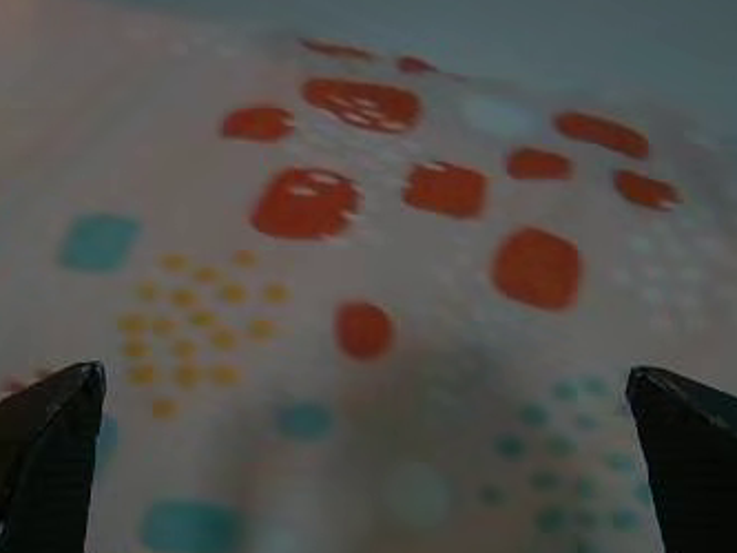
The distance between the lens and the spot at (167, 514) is twenty-six centimetres.
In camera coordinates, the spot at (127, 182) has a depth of thirty-one centimetres.
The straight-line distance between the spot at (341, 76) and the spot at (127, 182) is ten centimetres.
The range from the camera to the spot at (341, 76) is thirty-five centimetres.
